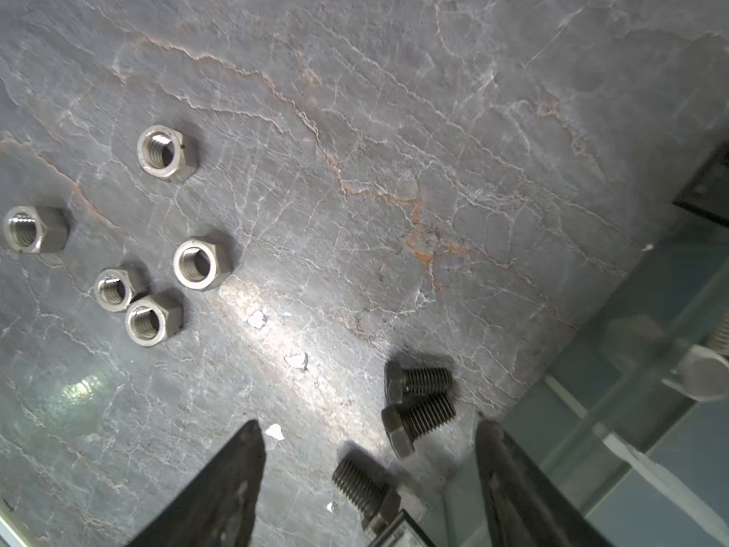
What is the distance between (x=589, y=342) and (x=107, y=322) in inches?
9.82

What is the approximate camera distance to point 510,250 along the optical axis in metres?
0.147

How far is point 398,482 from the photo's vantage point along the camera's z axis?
167mm

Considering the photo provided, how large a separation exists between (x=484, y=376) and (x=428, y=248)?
6.6 centimetres

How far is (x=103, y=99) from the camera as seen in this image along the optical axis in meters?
0.159

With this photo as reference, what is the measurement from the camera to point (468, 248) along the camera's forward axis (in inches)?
5.85

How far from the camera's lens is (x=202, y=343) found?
16.9cm

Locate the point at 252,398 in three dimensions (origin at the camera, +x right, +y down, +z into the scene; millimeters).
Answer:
(-61, 63, 169)

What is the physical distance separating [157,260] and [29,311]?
0.087 m

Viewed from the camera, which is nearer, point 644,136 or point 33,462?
point 644,136

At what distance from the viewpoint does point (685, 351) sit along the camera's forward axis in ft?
0.349

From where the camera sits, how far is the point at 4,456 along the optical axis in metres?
0.190

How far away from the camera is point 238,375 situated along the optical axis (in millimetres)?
169

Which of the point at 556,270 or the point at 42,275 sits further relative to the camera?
the point at 42,275

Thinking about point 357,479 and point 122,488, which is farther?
point 122,488

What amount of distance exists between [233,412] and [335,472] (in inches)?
2.50

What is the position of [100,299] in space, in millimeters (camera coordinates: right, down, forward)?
(-138, 12, 161)

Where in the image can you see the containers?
(629, 427)
